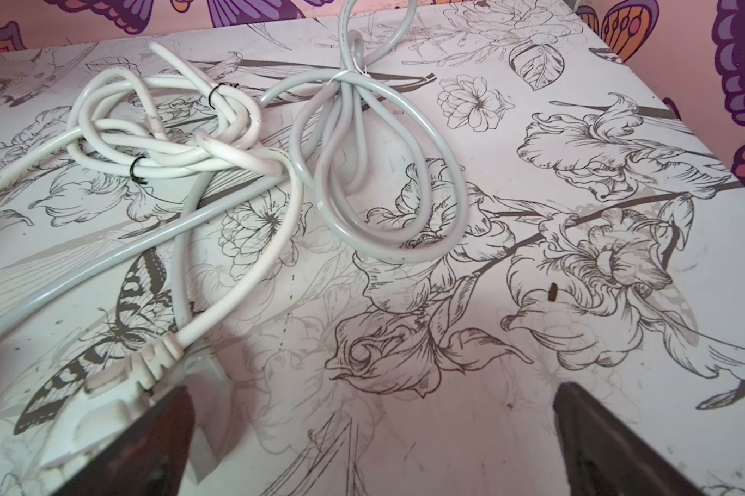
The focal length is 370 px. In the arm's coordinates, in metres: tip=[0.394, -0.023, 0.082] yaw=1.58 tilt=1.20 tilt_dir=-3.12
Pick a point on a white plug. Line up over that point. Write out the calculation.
White plug: at (124, 373)
Where the gripper would land: (382, 463)
Offset right in the image ≈ -0.103 m
Offset up in the image ≈ 0.023 m
Image right, in the arm's axes = (cos(yaw), sin(yaw)) = (cos(1.58), sin(1.58)) = (-0.009, 1.000)
Image up, in the arm's axes = (-sin(yaw), cos(yaw)) = (-1.000, -0.009)
Move = offset right × image right + offset up × image up = -0.103 × (-0.009, 1.000) + 0.023 × (-1.000, -0.009) = (-0.022, -0.103) m
New position = tip + move = (0.394, -0.023) + (-0.022, -0.103) = (0.372, -0.126) m
Length of the move = √((-0.022)² + (-0.103)²) = 0.105 m
Lined up to begin with (within 0.02 m)? 0.105 ≥ 0.02, so no
